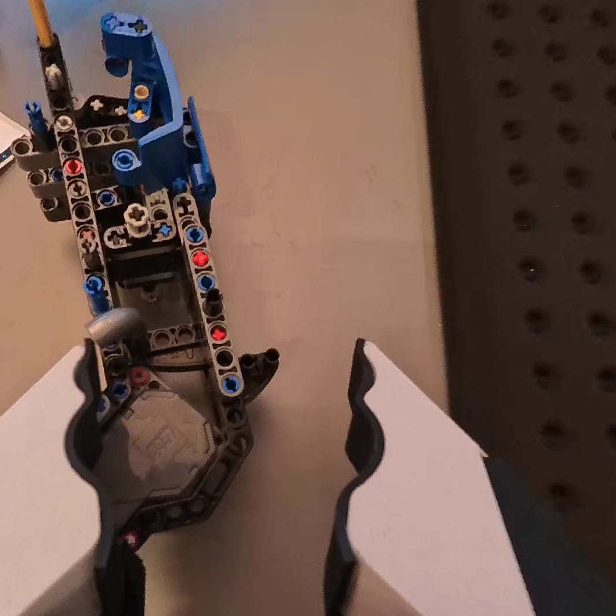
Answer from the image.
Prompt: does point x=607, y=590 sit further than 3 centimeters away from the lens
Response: Yes

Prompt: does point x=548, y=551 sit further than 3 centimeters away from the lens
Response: Yes

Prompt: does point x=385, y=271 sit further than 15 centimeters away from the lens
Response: Yes

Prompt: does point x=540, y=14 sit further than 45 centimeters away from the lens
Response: No

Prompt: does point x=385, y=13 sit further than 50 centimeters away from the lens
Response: No

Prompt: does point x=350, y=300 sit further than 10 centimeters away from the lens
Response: Yes

